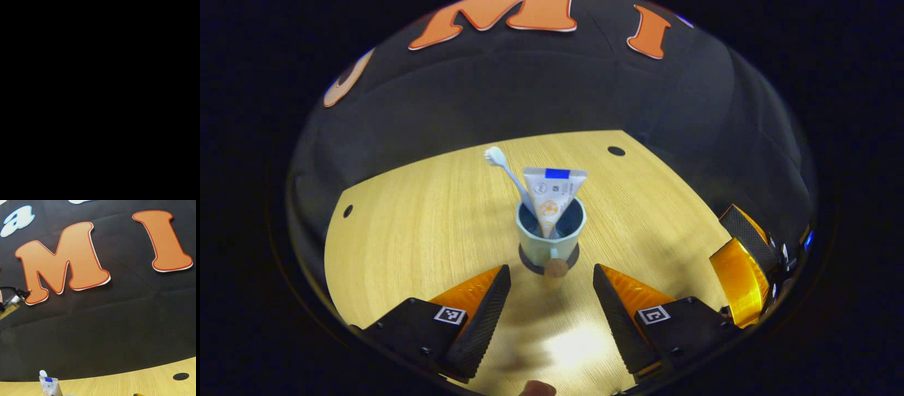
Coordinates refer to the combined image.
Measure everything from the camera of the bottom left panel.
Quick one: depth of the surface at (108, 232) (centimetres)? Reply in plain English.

The surface at (108, 232) lies at roughly 53.8 cm from the camera.

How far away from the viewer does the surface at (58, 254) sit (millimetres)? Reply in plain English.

Measured from the camera, the surface at (58, 254) is 576 mm away.

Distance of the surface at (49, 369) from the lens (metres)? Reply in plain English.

In this image, the depth of the surface at (49, 369) is roughly 0.584 m.

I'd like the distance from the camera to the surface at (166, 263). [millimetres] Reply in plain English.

The estimated depth of the surface at (166, 263) from the camera is 492 mm.

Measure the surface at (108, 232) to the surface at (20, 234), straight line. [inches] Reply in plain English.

The distance separating the surface at (108, 232) and the surface at (20, 234) is roughly 15.9 in.

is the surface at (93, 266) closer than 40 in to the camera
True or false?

True

